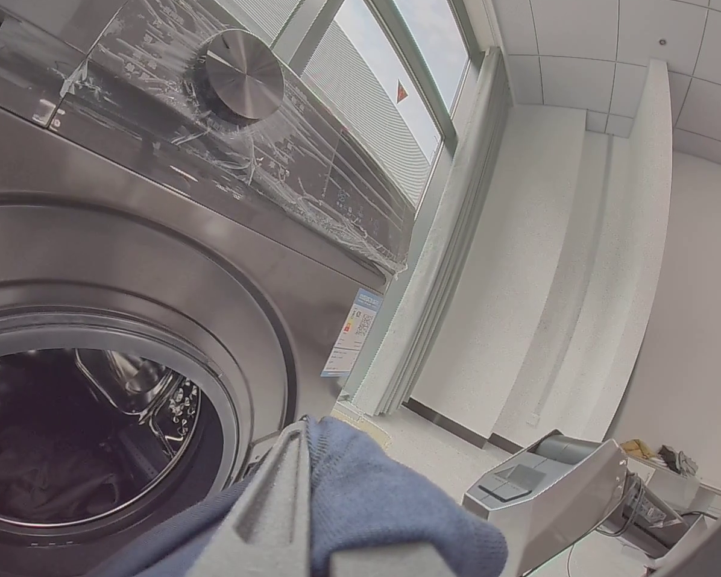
> how far apart point column 455, row 35 and point column 146, row 91
Measure in feet. A rough figure will do.
8 ft
> how far away is point column 455, row 35 from the camera in this shot
Measure in feet. A rough figure will do.
6 ft
> Let me check the distance from point column 232, row 67 to point column 524, row 220. Measure in feet. A rough figure will do.
8 ft
